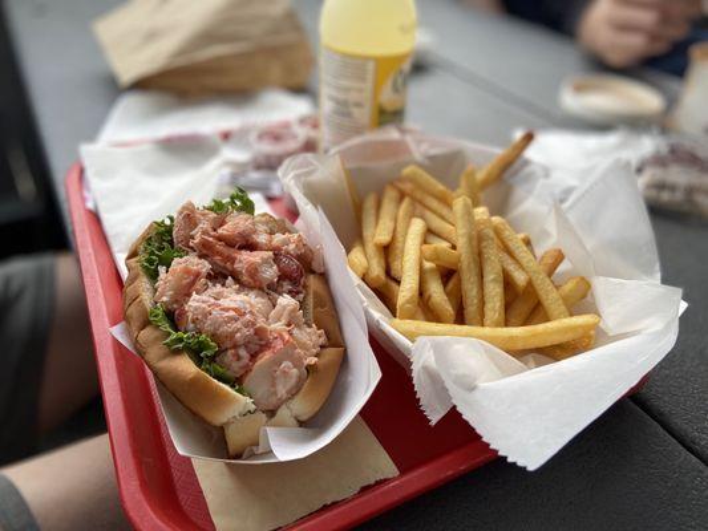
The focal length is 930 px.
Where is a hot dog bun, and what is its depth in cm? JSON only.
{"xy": [217, 392], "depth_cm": 45.5}
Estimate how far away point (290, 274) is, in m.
0.515
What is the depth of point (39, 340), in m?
0.688
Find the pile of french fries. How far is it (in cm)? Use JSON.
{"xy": [465, 266], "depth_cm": 52.3}
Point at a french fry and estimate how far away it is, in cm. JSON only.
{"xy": [505, 335], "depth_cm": 48.1}
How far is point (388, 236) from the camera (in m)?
0.550
